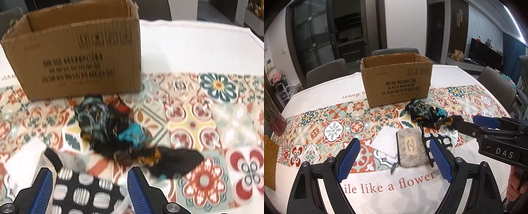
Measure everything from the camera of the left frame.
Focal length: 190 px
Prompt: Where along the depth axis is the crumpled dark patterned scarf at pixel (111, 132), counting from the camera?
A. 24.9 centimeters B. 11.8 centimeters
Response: A

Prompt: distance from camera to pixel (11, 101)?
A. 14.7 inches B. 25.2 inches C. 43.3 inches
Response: A

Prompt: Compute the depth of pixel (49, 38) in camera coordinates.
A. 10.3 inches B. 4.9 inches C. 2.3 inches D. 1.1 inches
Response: A

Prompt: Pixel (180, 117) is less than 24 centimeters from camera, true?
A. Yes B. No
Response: B

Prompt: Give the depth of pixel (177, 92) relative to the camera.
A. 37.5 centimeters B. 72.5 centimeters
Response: A

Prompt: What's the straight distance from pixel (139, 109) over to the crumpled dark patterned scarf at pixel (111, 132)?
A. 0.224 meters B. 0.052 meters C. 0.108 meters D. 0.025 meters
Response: C

